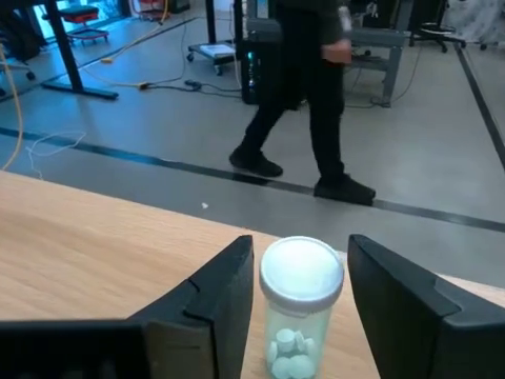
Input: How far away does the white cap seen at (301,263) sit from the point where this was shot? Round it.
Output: 10 centimeters
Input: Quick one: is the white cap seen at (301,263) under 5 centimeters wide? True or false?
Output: true
